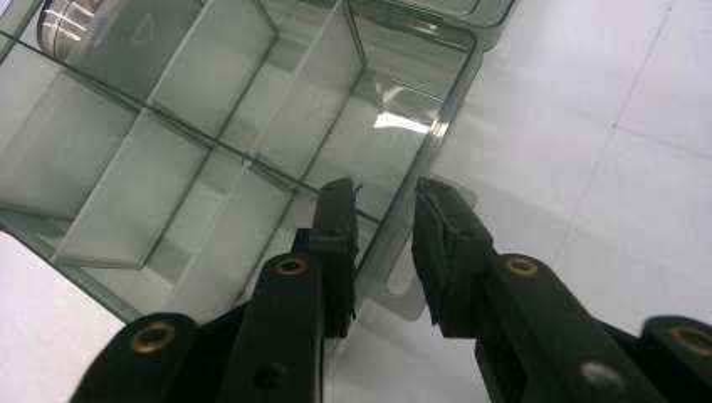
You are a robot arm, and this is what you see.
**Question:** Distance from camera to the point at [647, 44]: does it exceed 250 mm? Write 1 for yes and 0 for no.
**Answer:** 0

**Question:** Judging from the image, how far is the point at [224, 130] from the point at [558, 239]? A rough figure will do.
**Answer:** 147 mm

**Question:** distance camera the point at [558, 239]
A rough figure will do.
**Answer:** 129 mm

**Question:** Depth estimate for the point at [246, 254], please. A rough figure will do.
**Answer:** 140 mm

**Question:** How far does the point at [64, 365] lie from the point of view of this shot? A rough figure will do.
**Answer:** 162 mm

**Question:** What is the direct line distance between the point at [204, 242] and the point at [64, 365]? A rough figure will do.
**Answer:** 114 mm

